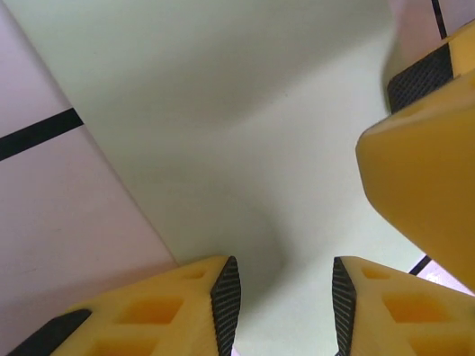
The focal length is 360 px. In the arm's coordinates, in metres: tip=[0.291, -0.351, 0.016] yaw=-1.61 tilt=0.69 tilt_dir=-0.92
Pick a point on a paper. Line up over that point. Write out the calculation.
Paper: at (218, 52)
Spot straight below the gripper: (268, 262)
Gap right in the image ≈ -0.015 m
Gap up in the image ≈ 0.056 m
Image right, in the arm's axes = (cos(yaw), sin(yaw)) = (cos(-1.61), sin(-1.61)) = (-0.039, -0.999)
Image up, in the arm's axes = (-sin(yaw), cos(yaw)) = (0.999, -0.039)
Move = gap right × image right + gap up × image up = -0.015 × (-0.039, -0.999) + 0.056 × (0.999, -0.039) = (0.057, 0.013) m
Goal = tip + move = (0.291, -0.351) + (0.057, 0.013) = (0.348, -0.338) m
Length of the move = √(0.057² + 0.013²) = 0.058 m
Lined up already (within 0.02 m)? 0.058 ≥ 0.02, so no
